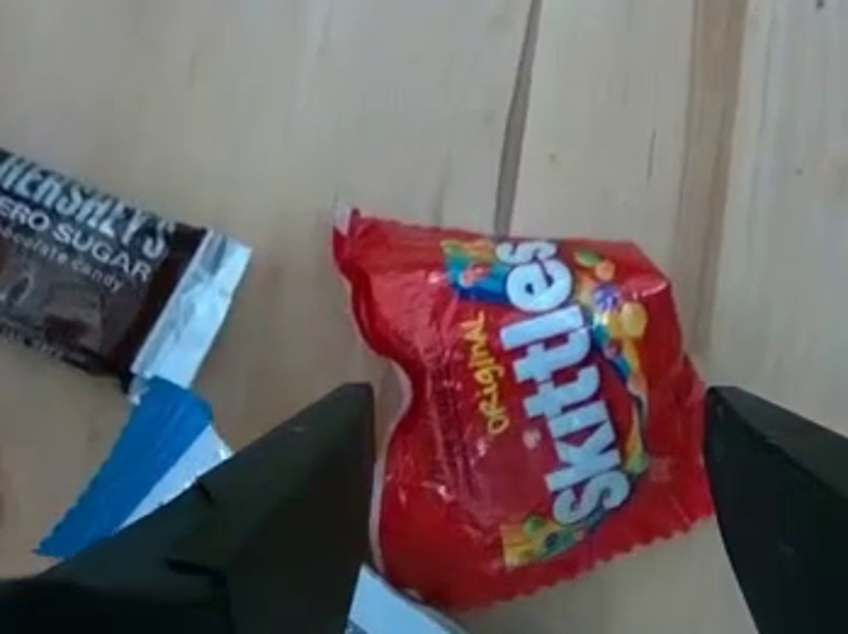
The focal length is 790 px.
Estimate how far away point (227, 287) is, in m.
0.134
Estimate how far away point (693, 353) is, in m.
0.156
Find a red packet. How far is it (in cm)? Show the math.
Position in the image: (543, 472)
Opposite edges: (507, 240), (555, 581)
Apparent size = √((555 - 507)² + (581 - 240)²) = 344 px
Physical size ≈ 6.0 cm
Depth = focal length × physical size / apparent size = 790 × 6.0 / 344 = 13.8 cm
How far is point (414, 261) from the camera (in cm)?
12.7
